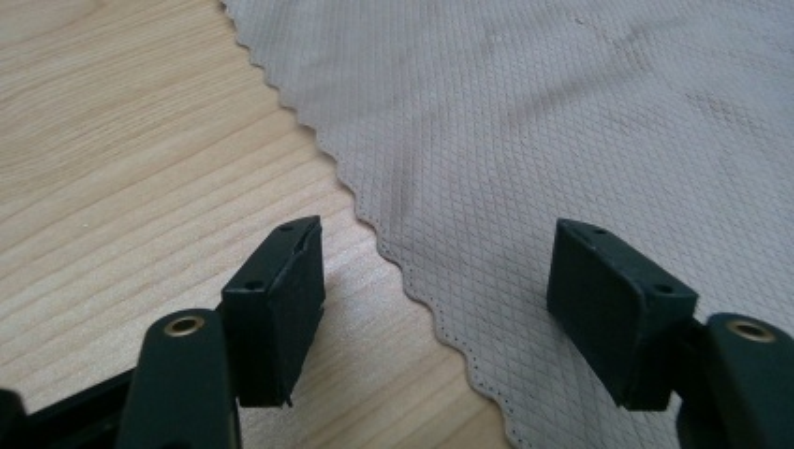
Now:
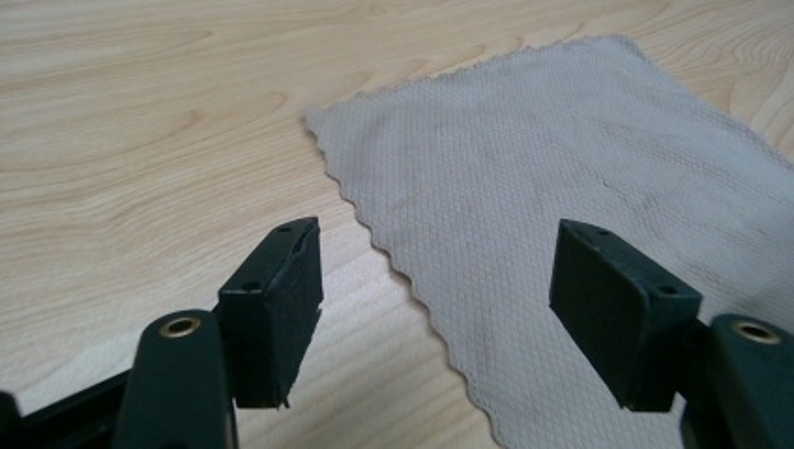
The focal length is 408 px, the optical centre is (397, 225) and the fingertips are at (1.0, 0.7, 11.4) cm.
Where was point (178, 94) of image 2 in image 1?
out of view
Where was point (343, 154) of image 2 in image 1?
[258, 23]
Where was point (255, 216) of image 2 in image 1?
[152, 90]
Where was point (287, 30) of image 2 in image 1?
out of view
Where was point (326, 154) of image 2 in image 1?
[238, 24]
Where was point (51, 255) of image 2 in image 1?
out of view
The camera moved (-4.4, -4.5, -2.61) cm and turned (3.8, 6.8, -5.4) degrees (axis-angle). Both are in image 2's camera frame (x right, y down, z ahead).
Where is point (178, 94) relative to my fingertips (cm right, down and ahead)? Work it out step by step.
Same point in image 1: out of view, so can't triangulate
Estimated depth ≈ 19.5 cm
Right of the camera = (x - centre x) * depth / focal length = (178 - 397) * 19.5 / 408 = -10.5 cm
Down from the camera = (y - centre y) * depth / focal length = (94 - 225) * 19.5 / 408 = -6.3 cm
From the fingertips = (right, down, depth) - fingertips = (-10.5, -6.3, 19.5) - (1.0, 0.7, 11.4) = (-11.5, -7.0, 8.1) cm
Between the fingers? no
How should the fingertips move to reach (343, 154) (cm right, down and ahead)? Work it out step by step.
Same point in image 1: (258, 23)
Lens distortion: small
With the camera's turn undone = (258, 23) rotated by (-3.8, -6.8, 5.4) degrees = (226, 33)
Disparity in y = 33 - 154 = -121 px
Pixels from centre = 33 - 225 = -192 px
Depth = (focal length * move down - pixels from centre * move ahead) / disparity = (408 * (-4.5) - (-192) * (-2.61)) / (-121) = (-1836 - 501.12) / (-121) = -2337.12 / (-121) = 19.3 cm
Right of the camera = (x - centre x) * depth / focal length = (343 - 397) * 19.3 / 408 = -2.6 cm
Down from the camera = (y - centre y) * depth / focal length = (154 - 225) * 19.3 / 408 = -3.4 cm
From the fingertips = (right, down, depth) - fingertips = (-2.6, -3.4, 19.3) - (1.0, 0.7, 11.4) = (-3.6, -4.1, 7.9) cm
Between the fingers? no
